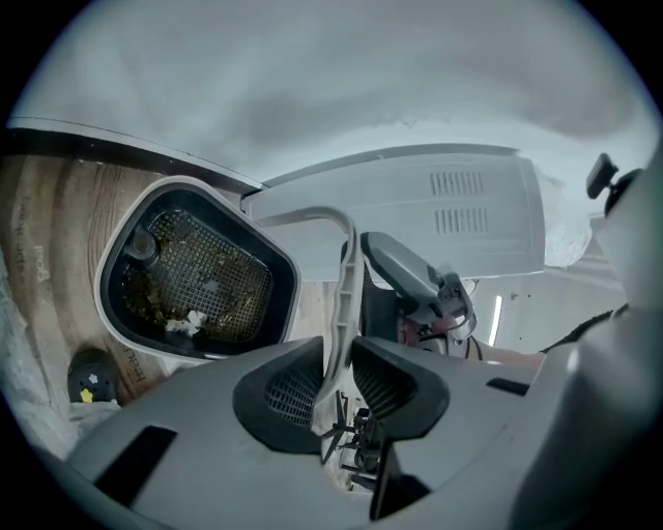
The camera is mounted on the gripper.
Prompt: How far off is the point at (345, 207) from the point at (370, 175)? Use centimeters.
Response: 8.8 centimetres

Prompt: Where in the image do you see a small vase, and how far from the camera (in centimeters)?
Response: no small vase in this image

